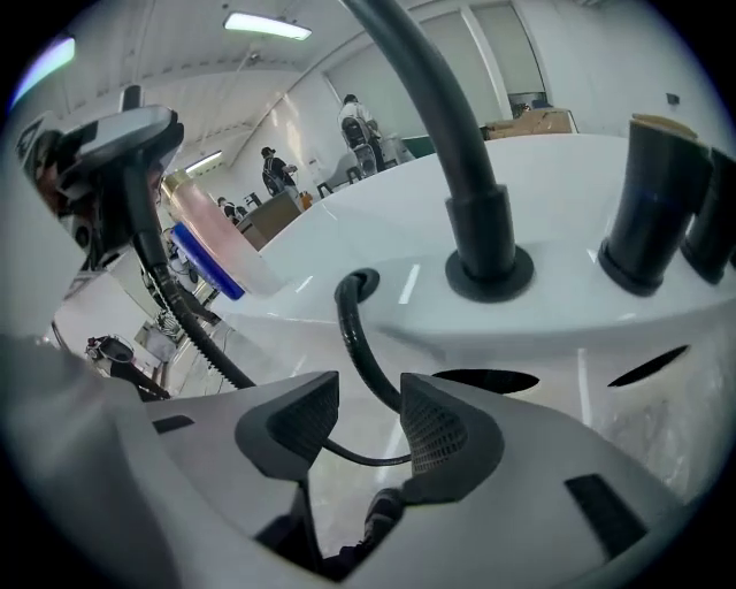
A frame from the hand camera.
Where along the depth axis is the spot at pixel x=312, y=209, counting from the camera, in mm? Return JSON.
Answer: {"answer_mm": 783}
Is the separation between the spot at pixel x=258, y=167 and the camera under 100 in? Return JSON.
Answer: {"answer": false}
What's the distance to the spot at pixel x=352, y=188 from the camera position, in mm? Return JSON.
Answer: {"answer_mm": 738}
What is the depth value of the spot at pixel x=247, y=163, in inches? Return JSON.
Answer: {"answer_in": 141.4}
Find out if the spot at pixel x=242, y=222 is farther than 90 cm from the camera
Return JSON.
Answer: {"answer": true}
